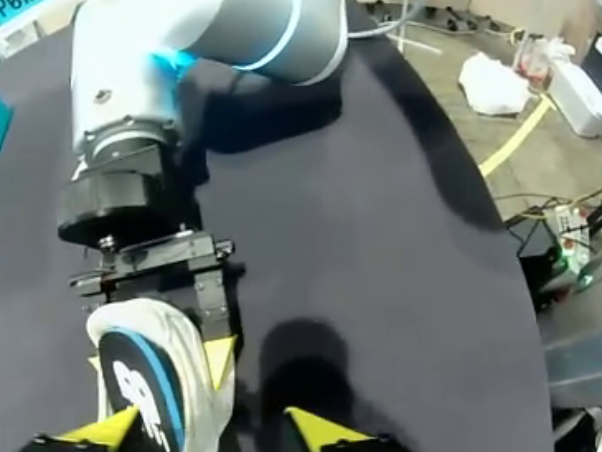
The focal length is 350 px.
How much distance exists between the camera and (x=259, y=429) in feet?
0.799

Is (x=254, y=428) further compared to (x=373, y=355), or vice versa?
(x=373, y=355)

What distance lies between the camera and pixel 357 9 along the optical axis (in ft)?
1.743

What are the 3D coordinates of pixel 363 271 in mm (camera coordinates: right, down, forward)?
(57, 39, 308)

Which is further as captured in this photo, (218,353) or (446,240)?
(446,240)

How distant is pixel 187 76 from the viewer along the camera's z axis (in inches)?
17.29

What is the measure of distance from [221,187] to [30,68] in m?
0.579

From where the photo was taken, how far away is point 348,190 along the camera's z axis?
1.140ft

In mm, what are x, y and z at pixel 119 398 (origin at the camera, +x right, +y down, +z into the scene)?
(-104, 101, 166)

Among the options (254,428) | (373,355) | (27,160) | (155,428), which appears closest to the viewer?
(155,428)

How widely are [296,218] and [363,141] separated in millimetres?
125

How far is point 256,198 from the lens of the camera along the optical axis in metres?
0.343

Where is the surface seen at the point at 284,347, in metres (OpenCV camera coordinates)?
(-0.012, 0.099, 0.276)

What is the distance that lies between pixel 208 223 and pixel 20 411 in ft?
0.930

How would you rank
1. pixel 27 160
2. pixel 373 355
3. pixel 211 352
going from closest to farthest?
pixel 211 352 < pixel 373 355 < pixel 27 160

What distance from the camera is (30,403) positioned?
0.235 metres

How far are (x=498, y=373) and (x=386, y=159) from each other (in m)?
0.241

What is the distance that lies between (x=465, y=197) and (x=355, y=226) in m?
0.135

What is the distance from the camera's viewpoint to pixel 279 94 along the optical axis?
0.414 m

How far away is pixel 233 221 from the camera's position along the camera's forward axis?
330mm

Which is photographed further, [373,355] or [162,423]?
[373,355]

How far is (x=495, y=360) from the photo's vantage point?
0.271 m

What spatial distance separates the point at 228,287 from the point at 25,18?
1446 mm
